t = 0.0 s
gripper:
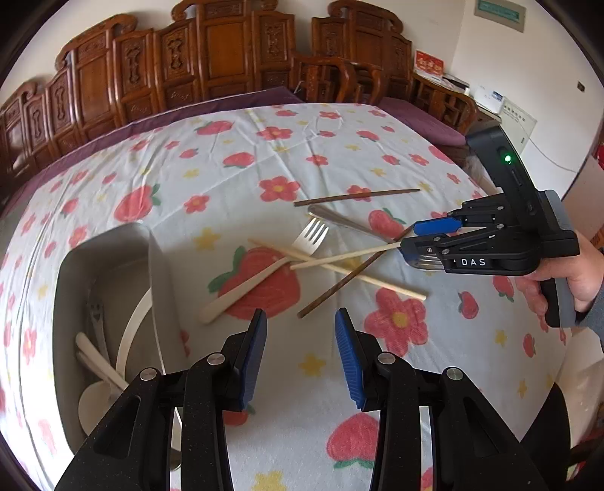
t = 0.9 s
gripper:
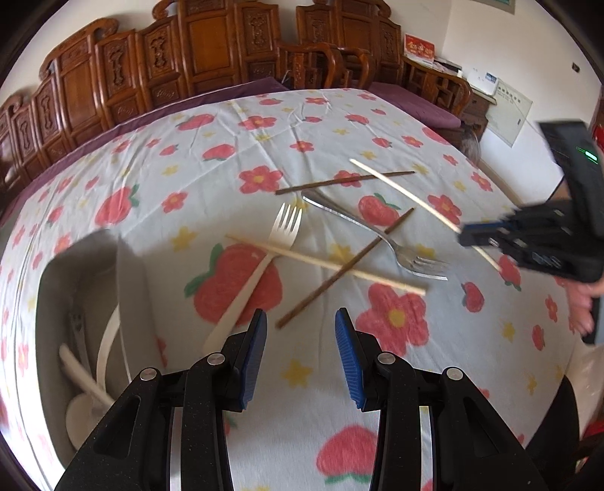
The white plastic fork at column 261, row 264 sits 0.20 m from the camera.
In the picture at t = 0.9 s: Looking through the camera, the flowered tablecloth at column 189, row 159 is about 0.30 m away.
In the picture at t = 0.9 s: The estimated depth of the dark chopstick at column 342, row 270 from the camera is 0.20 m.
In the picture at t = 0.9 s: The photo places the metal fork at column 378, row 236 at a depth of 0.23 m.
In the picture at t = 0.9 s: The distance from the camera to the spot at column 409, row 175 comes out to 0.30 m.
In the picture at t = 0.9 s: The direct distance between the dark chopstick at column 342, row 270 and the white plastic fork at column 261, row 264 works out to 0.07 m.
